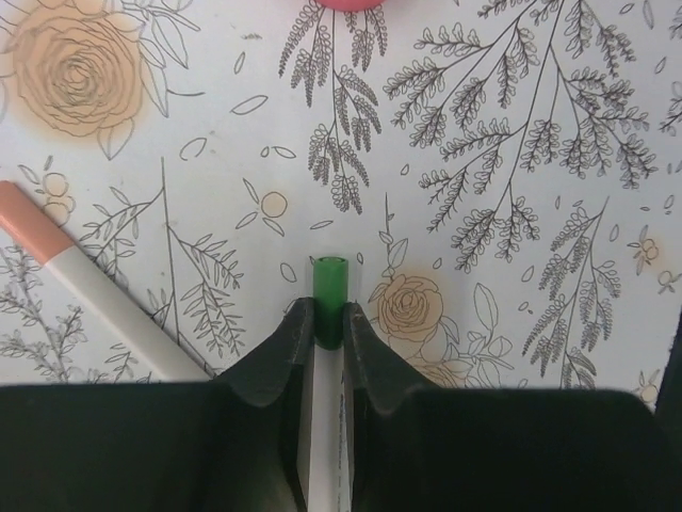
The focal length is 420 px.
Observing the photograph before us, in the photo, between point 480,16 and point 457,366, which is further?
point 457,366

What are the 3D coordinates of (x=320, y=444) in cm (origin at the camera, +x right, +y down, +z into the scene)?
(-0.5, 7.5, 17.1)

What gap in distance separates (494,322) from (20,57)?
192 millimetres

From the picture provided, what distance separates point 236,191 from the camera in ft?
0.49

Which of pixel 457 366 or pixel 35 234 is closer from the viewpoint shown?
pixel 35 234

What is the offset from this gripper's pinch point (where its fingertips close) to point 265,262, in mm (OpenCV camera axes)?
(-23, -17, 6)

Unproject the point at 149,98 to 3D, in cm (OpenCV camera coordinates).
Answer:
(-6.2, -5.4, 14.0)

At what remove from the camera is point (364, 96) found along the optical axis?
144mm

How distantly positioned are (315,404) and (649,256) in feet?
0.48

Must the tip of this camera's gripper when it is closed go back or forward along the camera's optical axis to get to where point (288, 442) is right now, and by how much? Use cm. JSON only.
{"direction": "back", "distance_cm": 8.4}

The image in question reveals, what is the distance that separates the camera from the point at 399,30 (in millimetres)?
140

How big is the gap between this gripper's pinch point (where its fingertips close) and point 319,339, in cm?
1.3

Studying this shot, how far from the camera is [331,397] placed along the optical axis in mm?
165

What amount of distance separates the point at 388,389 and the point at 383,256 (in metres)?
0.09

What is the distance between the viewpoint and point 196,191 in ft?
0.48

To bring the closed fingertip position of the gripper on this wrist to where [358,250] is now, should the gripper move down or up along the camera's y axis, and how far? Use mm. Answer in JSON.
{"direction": "up", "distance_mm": 22}

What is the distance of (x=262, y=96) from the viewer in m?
0.14

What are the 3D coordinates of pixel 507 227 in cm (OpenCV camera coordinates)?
(6.6, -1.2, 15.8)

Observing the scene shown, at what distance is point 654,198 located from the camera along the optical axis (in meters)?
0.16

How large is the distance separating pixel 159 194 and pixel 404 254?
0.299 ft

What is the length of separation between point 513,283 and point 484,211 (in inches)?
1.24

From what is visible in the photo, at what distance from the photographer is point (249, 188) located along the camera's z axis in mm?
149

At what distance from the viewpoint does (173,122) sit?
14.2 cm

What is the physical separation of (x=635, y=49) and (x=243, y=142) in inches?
5.59

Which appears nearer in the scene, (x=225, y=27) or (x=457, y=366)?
(x=225, y=27)
